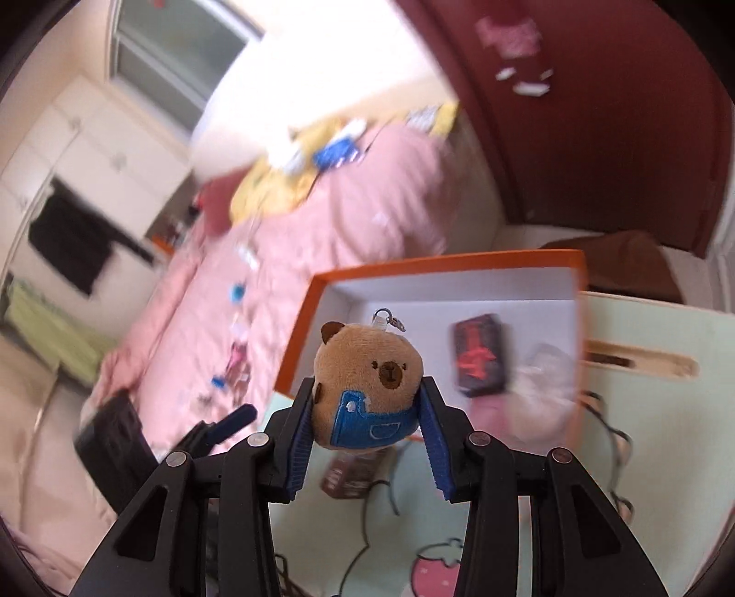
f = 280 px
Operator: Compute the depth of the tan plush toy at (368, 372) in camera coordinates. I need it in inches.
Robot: Around 4.0in.
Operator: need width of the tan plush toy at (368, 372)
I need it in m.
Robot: Probably around 0.040m.
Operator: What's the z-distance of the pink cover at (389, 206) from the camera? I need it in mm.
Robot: Its depth is about 512mm.
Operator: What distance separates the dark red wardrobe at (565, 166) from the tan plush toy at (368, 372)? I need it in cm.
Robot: 81.3cm or so.
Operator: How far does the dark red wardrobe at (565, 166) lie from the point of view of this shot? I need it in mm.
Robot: Maybe 550mm.
